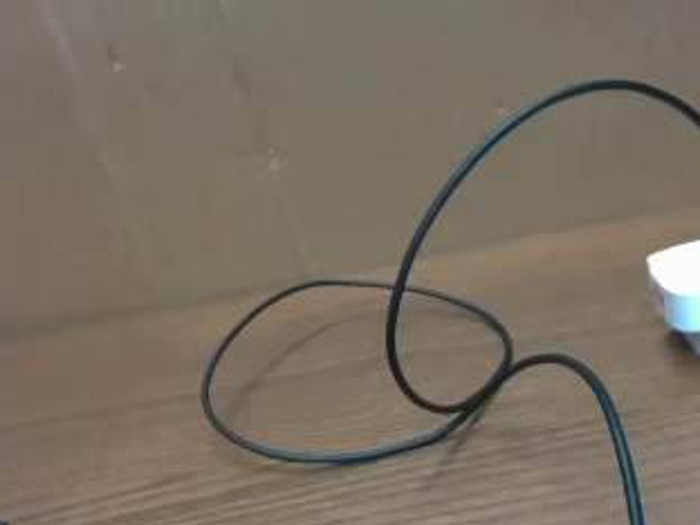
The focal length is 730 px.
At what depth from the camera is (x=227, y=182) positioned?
0.635 meters

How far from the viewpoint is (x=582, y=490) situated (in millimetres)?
336

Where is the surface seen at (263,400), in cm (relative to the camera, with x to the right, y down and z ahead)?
(-5.8, 9.3, 49.0)

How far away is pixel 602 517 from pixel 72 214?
1.743ft

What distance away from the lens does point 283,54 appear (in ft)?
1.917

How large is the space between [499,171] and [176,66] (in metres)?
0.276

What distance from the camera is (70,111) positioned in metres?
0.630

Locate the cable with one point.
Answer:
(611, 86)

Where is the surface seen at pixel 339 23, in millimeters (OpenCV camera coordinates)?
(-7, -183, 568)

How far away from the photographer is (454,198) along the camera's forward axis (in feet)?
2.004

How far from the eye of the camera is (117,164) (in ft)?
2.111

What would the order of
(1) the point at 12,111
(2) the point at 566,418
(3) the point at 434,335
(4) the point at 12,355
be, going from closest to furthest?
1. (2) the point at 566,418
2. (3) the point at 434,335
3. (1) the point at 12,111
4. (4) the point at 12,355

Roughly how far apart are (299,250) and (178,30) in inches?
8.10

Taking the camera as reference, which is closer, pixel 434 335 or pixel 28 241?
pixel 434 335

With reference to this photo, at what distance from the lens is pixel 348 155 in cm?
61.0

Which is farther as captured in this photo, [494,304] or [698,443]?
[494,304]

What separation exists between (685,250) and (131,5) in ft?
1.474

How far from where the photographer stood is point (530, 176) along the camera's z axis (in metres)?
0.596
